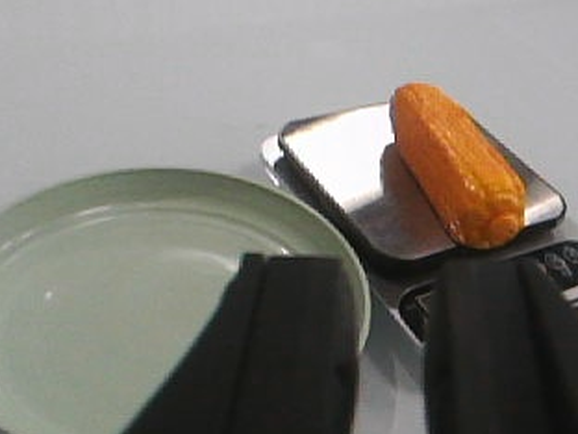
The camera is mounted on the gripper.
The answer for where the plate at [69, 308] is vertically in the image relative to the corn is down.
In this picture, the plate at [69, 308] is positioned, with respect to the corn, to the left.
